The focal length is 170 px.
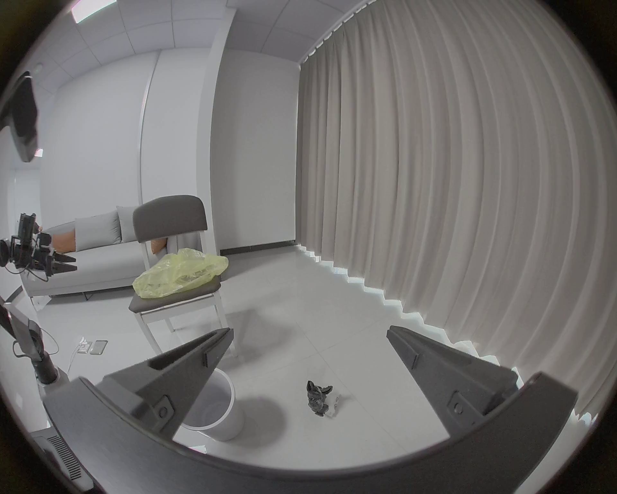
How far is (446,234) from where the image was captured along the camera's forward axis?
779mm

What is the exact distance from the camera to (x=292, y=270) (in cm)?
178.9

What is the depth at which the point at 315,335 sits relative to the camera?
917 millimetres

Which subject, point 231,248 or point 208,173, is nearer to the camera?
point 208,173

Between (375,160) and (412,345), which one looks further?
(375,160)

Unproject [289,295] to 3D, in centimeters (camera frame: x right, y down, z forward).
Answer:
(-15.6, 38.3, 132.4)

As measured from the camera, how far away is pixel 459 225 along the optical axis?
0.69 meters

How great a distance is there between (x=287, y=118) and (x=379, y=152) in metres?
1.66

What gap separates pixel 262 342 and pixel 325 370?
381 millimetres

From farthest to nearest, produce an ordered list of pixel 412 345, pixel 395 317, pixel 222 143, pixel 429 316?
pixel 222 143
pixel 395 317
pixel 429 316
pixel 412 345

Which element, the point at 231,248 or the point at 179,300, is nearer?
the point at 179,300

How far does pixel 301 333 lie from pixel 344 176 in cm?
135.5

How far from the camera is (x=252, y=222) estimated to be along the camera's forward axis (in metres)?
2.18

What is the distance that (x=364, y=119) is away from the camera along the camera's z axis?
1.13m

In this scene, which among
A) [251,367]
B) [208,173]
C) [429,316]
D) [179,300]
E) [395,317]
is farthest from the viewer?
[208,173]

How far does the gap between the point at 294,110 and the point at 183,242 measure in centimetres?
225.5

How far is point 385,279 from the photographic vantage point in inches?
49.65

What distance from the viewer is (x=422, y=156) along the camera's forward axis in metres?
0.86

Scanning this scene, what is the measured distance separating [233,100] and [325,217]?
1.94m

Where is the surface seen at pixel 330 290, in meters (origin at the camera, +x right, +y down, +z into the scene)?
(0.189, 0.367, 1.403)

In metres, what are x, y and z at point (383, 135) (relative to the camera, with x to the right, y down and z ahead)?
(0.552, -0.819, 1.018)

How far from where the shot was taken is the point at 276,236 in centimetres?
240.8

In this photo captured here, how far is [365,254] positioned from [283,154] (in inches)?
68.63
